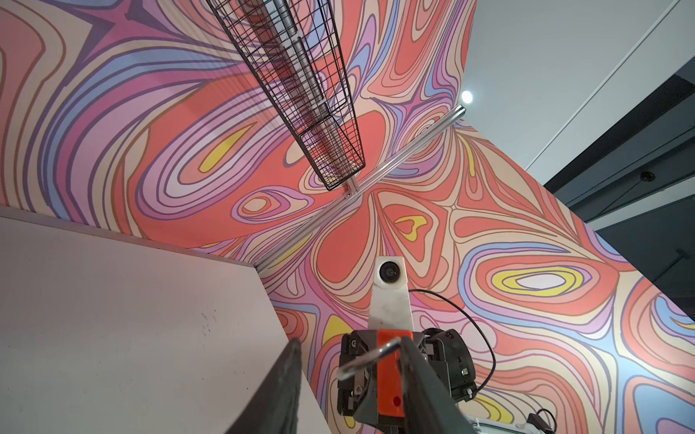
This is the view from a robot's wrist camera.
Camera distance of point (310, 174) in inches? 28.6 inches
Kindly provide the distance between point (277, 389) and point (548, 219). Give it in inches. 37.1 inches
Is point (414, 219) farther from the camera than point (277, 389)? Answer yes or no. Yes
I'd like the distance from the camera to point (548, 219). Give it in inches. 29.8 inches
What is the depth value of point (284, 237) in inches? 35.0 inches
